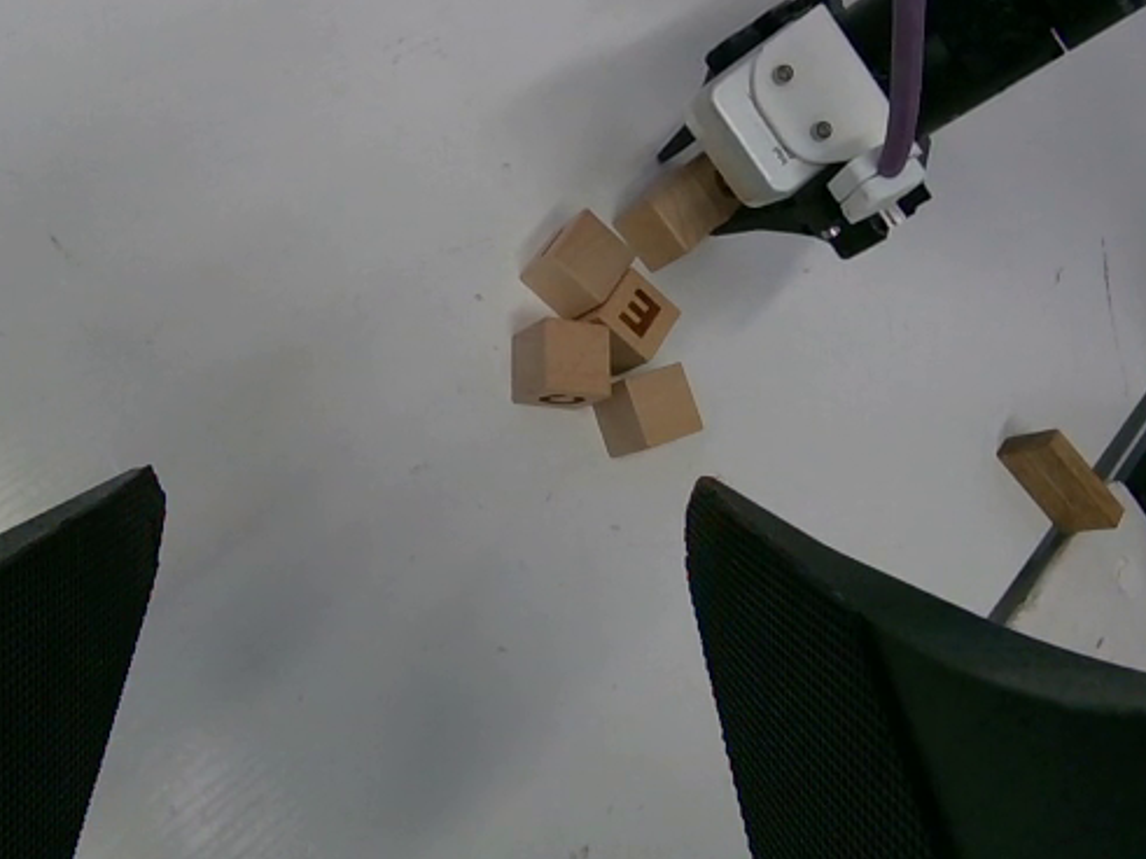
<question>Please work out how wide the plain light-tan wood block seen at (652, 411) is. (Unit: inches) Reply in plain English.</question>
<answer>The plain light-tan wood block seen at (652, 411): about 1.5 inches.</answer>
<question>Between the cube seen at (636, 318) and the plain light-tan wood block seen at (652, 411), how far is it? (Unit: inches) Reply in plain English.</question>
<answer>Looks like 1.5 inches.</answer>
